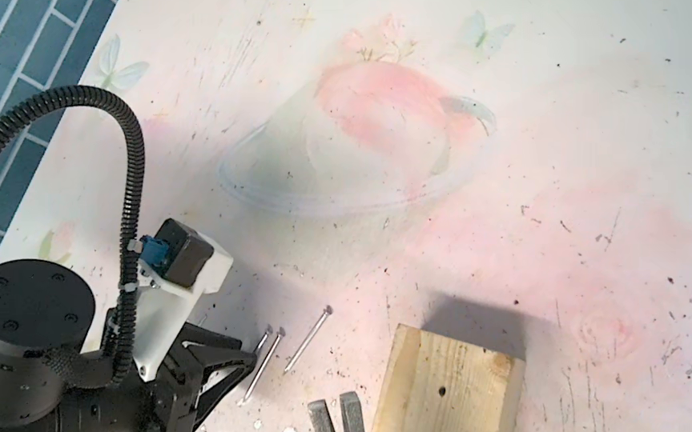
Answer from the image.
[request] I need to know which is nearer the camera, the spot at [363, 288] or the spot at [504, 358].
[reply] The spot at [504, 358]
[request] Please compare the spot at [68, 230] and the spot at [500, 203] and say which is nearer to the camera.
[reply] The spot at [500, 203]
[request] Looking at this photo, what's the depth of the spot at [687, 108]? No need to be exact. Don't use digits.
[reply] Thirty-six centimetres
